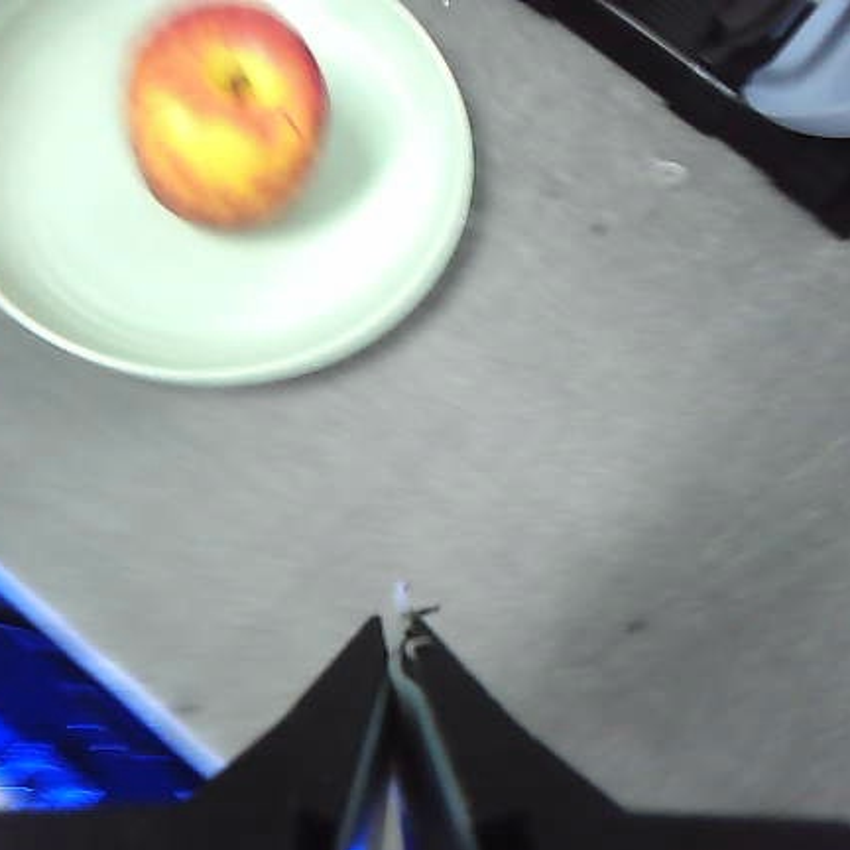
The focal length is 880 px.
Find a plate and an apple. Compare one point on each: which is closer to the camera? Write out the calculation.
Plate: at (345, 258), depth ≈ 35.4 cm
Apple: at (227, 111), depth ≈ 28.9 cm
Depths: 28.9 < 35.4
Answer: apple
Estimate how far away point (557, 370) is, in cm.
35.3
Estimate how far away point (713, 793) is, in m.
0.31
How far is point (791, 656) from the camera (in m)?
0.33
